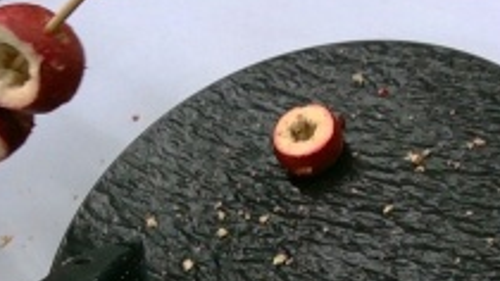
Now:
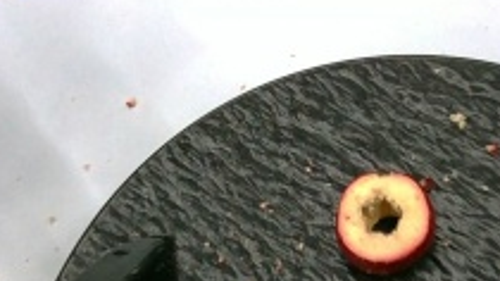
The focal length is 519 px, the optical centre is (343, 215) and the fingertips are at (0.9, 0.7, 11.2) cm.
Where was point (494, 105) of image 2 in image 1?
[381, 66]
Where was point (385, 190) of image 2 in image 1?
[305, 114]
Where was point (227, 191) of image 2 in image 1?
[202, 147]
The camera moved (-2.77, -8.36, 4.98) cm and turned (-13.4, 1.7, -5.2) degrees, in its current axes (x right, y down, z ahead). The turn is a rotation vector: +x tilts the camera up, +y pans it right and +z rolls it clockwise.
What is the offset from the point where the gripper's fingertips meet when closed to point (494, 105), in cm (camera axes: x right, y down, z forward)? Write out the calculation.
Same point in image 1: (381, 66)
Lens distortion: small
Corrected for the turn = (381, 66) rotated by (13.4, -1.7, 5.2) degrees = (389, -73)
Parallax in y = -73 - 105 = -178 px
Pixels from centre = -73 - 215 = -288 px
Depth = (focal length * move down - pixels from centre * move ahead) / parallax = (519 * (-8.36) - (-288) * 4.98) / (-178) = (-4338.84 - (-1434.24)) / (-178) = -2904.6 / (-178) = 16.3 cm
Right of the camera = (x - centre x) * depth / focal length = (494 - 343) * 16.3 / 519 = 4.7 cm
Down from the camera = (y - centre y) * depth / focal length = (105 - 215) * 16.3 / 519 = -3.5 cm
From the fingertips = (right, down, depth) - fingertips = (4.7, -3.5, 16.3) - (0.9, 0.7, 11.2) = (3.8, -4.2, 5.1) cm
Between the fingers? no
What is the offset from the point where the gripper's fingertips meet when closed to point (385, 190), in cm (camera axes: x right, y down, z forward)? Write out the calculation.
Same point in image 1: (305, 114)
Lens distortion: small
Corrected for the turn = (305, 114) rotated by (13.4, -1.7, 5.2) degrees = (302, -25)
Parallax in y = -25 - 190 = -215 px
Pixels from centre = -25 - 215 = -240 px
Depth = (focal length * move down - pixels from centre * move ahead) / parallax = (519 * (-8.36) - (-240) * 4.98) / (-215) = (-4338.84 - (-1195.2)) / (-215) = -3143.64 / (-215) = 14.6 cm
Right of the camera = (x - centre x) * depth / focal length = (385 - 343) * 14.6 / 519 = 1.2 cm
Down from the camera = (y - centre y) * depth / focal length = (190 - 215) * 14.6 / 519 = -0.7 cm
From the fingertips = (right, down, depth) - fingertips = (1.2, -0.7, 14.6) - (0.9, 0.7, 11.2) = (0.3, -1.4, 3.4) cm
Between the fingers? no
